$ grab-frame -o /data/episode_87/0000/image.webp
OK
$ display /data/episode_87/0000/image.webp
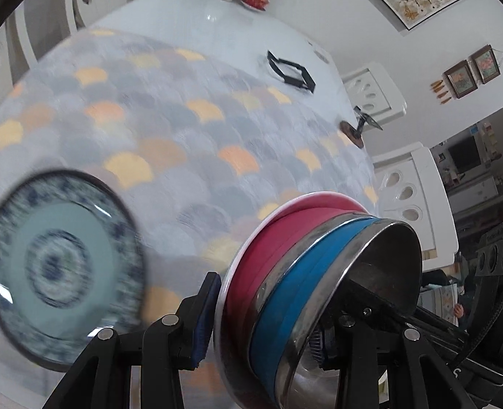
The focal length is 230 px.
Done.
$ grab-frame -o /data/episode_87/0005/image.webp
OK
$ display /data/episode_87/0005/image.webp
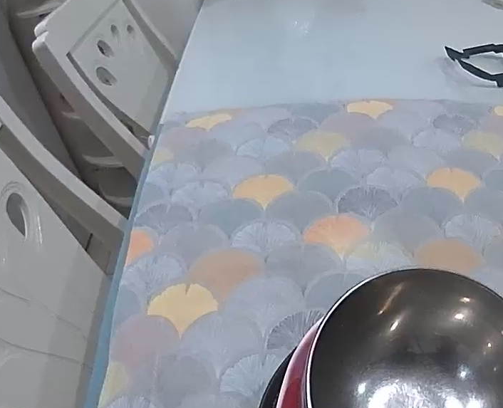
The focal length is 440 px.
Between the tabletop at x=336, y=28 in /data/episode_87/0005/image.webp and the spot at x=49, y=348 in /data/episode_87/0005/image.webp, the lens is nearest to the spot at x=49, y=348 in /data/episode_87/0005/image.webp.
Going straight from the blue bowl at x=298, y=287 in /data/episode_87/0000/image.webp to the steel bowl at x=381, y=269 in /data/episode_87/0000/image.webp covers 8.9 cm.
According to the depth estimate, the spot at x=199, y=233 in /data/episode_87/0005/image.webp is 39.2 cm from the camera.
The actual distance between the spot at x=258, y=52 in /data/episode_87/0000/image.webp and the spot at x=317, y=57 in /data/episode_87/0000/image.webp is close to 38.8 cm.
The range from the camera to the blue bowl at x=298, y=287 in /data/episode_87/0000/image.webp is 7.6 cm.
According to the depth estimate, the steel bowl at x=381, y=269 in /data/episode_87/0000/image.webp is 12.8 cm from the camera.
